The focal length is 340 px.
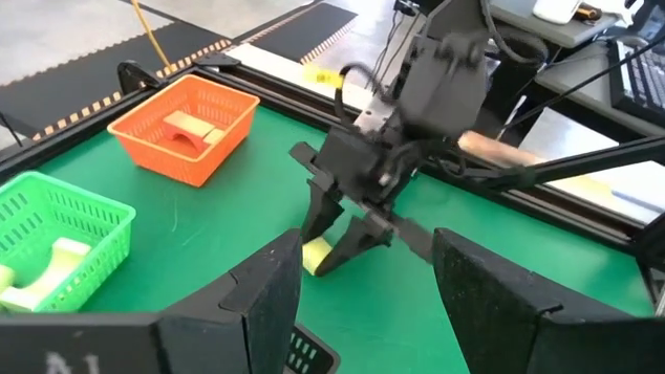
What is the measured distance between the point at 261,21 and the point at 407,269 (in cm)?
299.2

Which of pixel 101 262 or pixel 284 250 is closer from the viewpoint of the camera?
pixel 284 250

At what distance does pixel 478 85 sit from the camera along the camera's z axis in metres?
0.24

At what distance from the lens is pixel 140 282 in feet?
1.02

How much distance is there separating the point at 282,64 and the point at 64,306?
0.50 meters

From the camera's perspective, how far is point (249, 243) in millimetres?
360

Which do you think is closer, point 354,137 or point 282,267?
point 282,267

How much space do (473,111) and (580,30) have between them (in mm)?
609

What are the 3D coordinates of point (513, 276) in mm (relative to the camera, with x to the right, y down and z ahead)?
(39, 19, 72)

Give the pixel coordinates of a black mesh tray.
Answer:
(305,354)

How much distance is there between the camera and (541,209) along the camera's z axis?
45.5 cm

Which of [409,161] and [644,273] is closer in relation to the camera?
[409,161]

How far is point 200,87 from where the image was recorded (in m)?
0.46

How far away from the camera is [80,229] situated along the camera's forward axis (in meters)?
0.32

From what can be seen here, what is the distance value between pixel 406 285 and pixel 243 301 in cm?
31.9

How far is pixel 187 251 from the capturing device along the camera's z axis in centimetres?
34.1

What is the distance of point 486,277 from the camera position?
0.07 metres

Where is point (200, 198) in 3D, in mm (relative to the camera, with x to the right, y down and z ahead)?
(-151, 13, 391)
